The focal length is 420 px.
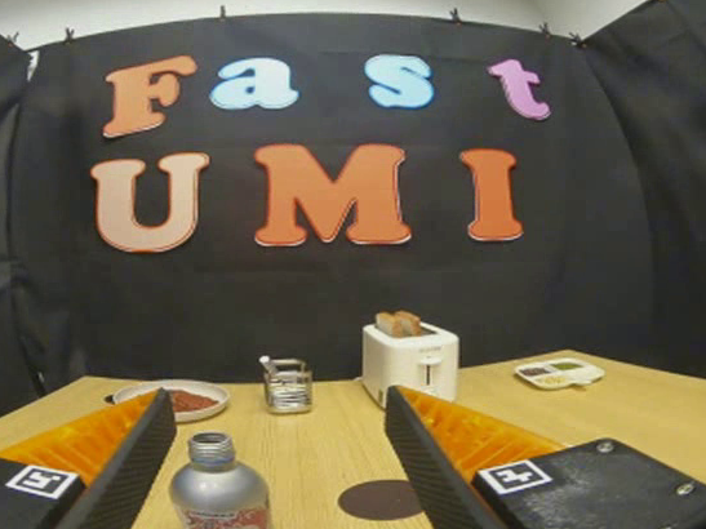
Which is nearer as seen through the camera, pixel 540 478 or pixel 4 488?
pixel 4 488

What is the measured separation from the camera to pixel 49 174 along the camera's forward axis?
0.807 meters

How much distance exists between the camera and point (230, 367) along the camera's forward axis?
864mm

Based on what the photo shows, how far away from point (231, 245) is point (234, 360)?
28.7cm

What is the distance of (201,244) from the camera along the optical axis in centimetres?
86.2

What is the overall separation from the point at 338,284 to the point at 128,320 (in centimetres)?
47.9

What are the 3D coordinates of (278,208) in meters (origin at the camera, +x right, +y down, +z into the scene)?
(-0.158, -0.138, 0.887)

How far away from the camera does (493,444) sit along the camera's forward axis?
0.103 m

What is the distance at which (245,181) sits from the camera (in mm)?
877

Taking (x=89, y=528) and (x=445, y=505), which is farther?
(x=445, y=505)

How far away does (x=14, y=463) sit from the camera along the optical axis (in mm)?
61

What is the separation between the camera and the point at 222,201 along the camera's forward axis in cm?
86.9

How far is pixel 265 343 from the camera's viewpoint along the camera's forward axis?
87.7 cm

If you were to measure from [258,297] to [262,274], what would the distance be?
5.8 cm

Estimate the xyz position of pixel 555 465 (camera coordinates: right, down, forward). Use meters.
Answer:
(0.050, 0.052, 0.079)

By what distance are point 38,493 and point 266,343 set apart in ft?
2.766

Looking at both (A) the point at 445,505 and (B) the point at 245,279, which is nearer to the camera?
(A) the point at 445,505
